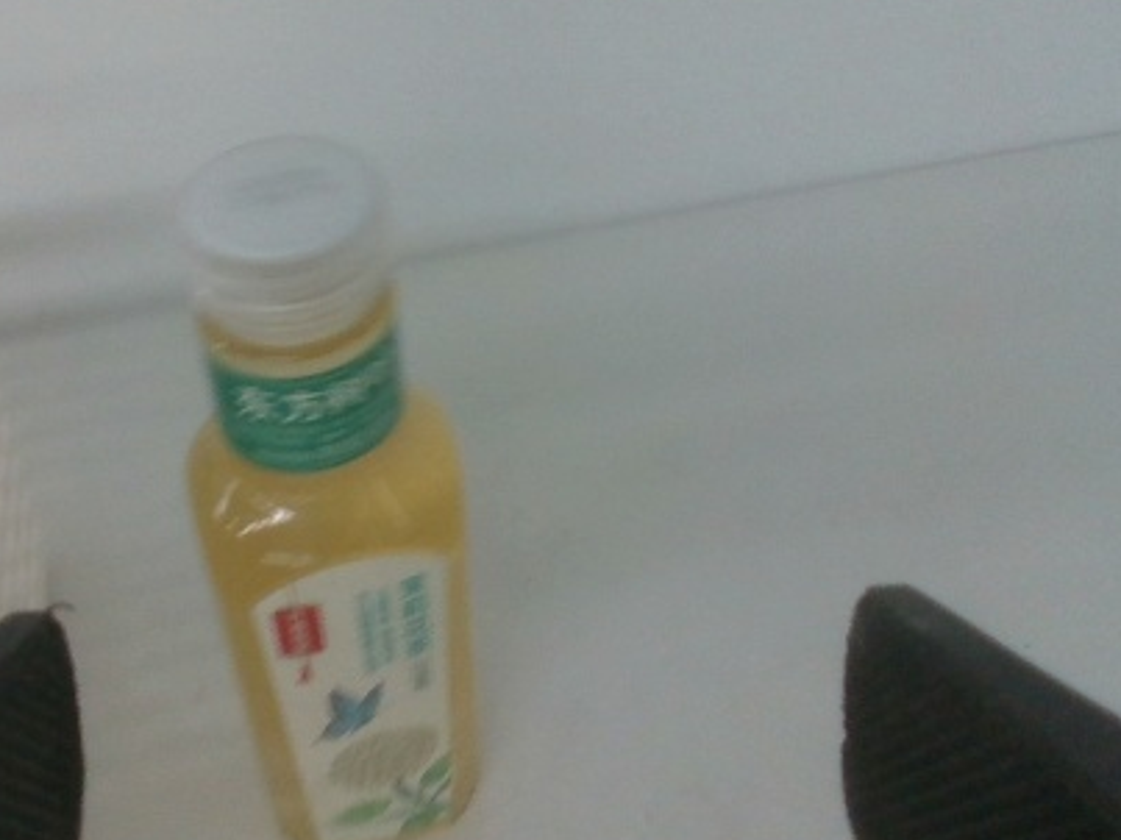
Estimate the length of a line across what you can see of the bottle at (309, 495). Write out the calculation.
Real size: about 6.0 cm
Edges: (196, 524), (457, 458)
Size in pixels = sqrt((457 - 196)^2 + (524 - 458)^2) = 269 px
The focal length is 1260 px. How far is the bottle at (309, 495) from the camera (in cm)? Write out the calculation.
Depth = focal length * real size / size in pixels = 1260 * 6.0 / 269 = 28.1 cm
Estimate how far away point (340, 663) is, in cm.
29.2
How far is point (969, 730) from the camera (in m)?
0.10
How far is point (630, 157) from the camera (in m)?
0.54
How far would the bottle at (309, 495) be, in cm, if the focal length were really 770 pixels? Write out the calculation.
Depth = focal length * real size / size in pixels = 770 * 6.0 / 269 = 17.2 cm
